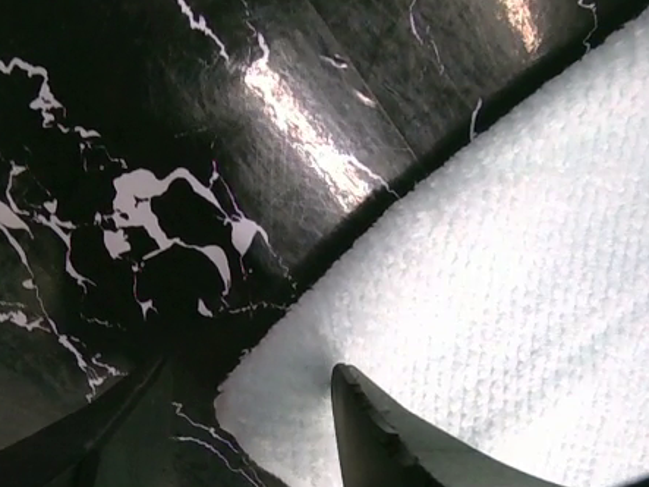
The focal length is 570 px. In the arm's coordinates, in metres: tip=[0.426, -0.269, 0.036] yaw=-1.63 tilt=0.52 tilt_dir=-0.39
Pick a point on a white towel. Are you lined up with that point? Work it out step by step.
White towel: pixel (535, 302)
Going straight down, the gripper lands at: (238, 341)
Error right in the image ≈ 0.091 m
Error up in the image ≈ 0.008 m
Image right, in the arm's axes = (cos(yaw), sin(yaw)) = (cos(-1.63), sin(-1.63)) = (-0.059, -0.998)
Image up, in the arm's axes = (-sin(yaw), cos(yaw)) = (0.998, -0.059)
Move = error right × image right + error up × image up = 0.091 × (-0.059, -0.998) + 0.008 × (0.998, -0.059) = (0.003, -0.091) m
Goal = tip + move = (0.426, -0.269) + (0.003, -0.091) = (0.429, -0.360) m
Length of the move = √(0.003² + (-0.091)²) = 0.091 m
Lined up (within 0.02 m)? 0.091 ≥ 0.02, so no
